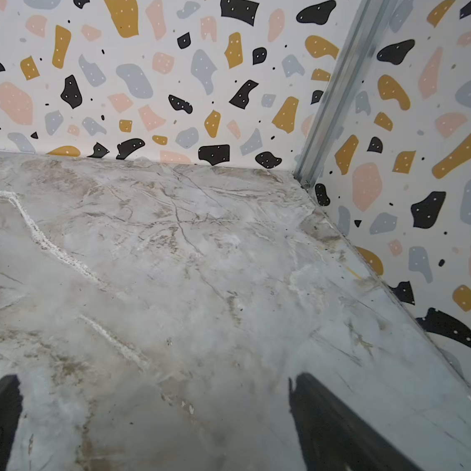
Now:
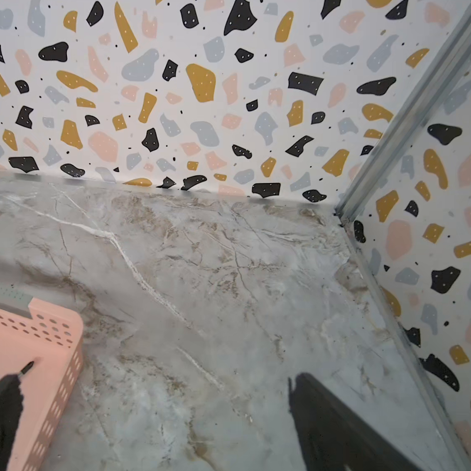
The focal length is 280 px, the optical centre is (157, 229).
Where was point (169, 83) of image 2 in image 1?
[83, 12]
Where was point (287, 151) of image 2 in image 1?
[231, 101]
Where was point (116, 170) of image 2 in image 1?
[35, 136]
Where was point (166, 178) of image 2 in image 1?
[97, 145]
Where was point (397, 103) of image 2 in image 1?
[341, 35]
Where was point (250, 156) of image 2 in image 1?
[190, 110]
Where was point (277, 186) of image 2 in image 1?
[226, 149]
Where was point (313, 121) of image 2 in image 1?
[255, 60]
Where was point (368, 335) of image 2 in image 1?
[350, 285]
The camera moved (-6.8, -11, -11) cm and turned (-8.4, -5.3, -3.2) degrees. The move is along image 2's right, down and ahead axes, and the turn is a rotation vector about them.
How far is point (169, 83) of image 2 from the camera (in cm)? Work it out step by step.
In image 1: (83, 12)
Lens distortion: small, but non-square pixels can throw off triangulation
Estimated depth ≈ 44.5 cm
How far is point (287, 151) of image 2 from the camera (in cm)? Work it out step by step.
In image 1: (231, 101)
Lens distortion: small, but non-square pixels can throw off triangulation
Estimated depth ≈ 50.6 cm
